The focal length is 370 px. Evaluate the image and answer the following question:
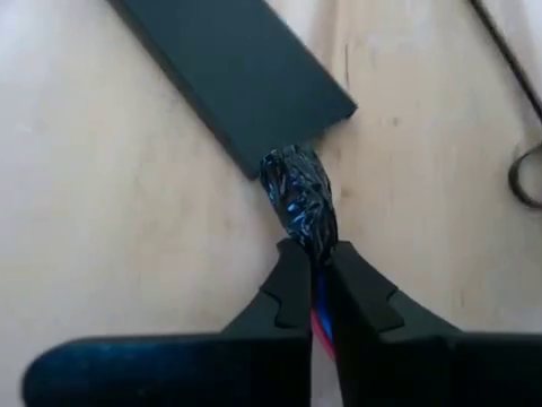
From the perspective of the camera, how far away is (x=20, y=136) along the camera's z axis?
12.2 cm

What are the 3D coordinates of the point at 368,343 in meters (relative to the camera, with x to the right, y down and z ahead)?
(0.017, 0.025, 0.064)

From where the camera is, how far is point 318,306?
97mm

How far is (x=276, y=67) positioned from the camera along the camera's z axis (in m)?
0.144

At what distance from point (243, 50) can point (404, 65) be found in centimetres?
7.3

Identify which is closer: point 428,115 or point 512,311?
point 512,311

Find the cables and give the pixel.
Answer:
[303, 201]

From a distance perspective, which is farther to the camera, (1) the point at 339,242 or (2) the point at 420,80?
(2) the point at 420,80

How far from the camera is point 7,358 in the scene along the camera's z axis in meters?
0.099

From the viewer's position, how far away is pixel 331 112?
0.462ft

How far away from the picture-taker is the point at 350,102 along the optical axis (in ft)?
0.473

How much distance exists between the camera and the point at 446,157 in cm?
14.9

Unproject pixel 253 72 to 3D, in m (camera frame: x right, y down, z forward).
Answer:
(-0.007, -0.050, 0.141)

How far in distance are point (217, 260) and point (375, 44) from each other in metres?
0.119

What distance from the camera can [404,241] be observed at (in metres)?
0.132

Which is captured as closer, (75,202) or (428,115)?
(75,202)

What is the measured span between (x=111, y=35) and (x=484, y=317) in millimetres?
173

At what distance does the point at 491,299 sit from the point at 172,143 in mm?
128
